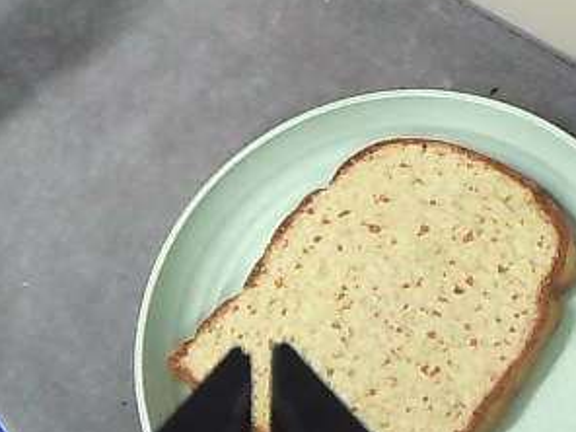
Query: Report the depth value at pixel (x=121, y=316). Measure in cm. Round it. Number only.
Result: 40
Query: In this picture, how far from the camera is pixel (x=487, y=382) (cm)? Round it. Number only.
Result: 31
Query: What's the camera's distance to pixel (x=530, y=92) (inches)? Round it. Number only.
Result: 15
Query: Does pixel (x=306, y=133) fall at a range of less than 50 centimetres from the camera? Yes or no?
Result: yes
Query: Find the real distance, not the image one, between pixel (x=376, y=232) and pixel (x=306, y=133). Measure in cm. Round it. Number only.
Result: 6
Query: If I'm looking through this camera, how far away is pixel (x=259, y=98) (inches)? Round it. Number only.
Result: 17
